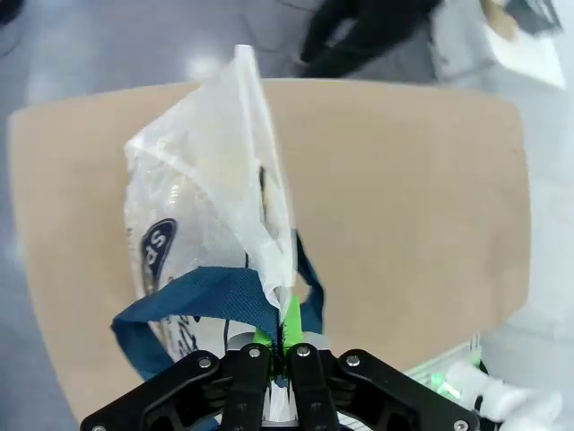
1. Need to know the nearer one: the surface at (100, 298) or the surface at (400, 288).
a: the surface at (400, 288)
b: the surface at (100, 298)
b
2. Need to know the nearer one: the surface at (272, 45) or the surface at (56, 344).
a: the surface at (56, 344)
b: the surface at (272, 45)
a
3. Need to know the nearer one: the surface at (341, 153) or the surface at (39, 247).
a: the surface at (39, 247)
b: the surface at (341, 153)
a
